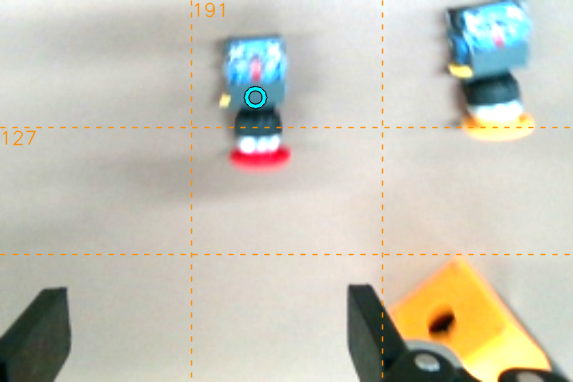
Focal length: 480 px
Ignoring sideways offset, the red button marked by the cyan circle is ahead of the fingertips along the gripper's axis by 0.12 metres.
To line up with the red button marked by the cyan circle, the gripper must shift right.
